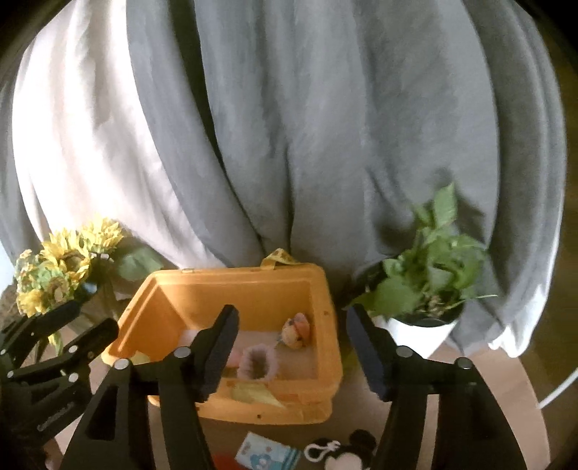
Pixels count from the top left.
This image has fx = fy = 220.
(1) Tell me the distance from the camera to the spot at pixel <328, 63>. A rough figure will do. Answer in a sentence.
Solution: Along the camera's viewing axis, the spot at pixel <328, 63> is 7 inches out.
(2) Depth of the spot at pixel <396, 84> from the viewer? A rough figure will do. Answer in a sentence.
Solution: Seen from the camera, the spot at pixel <396, 84> lies at a depth of 8 inches.
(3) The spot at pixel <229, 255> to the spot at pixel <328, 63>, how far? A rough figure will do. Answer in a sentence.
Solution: From the spot at pixel <229, 255> to the spot at pixel <328, 63> it is 13 inches.
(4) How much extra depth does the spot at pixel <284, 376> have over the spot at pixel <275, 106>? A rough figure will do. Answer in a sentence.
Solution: Relative to the camera, the spot at pixel <284, 376> is deeper than the spot at pixel <275, 106> by 2 inches.
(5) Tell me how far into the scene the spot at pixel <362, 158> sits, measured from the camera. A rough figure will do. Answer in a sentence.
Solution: From where the picture was taken, the spot at pixel <362, 158> is about 10 inches away.
